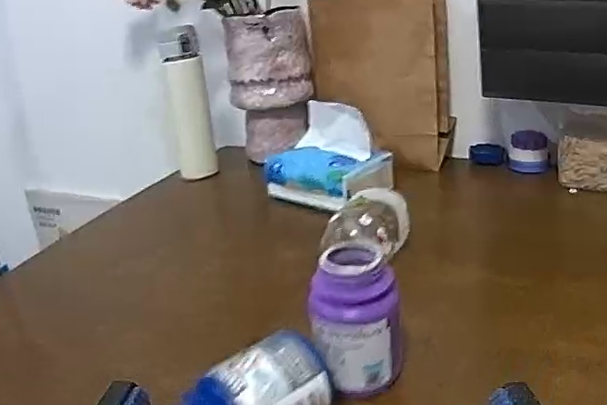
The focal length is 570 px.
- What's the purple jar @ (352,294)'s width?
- ~5.9 cm
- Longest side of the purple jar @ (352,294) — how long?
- ~10.7 cm
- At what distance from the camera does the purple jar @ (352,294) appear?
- ~36.5 cm
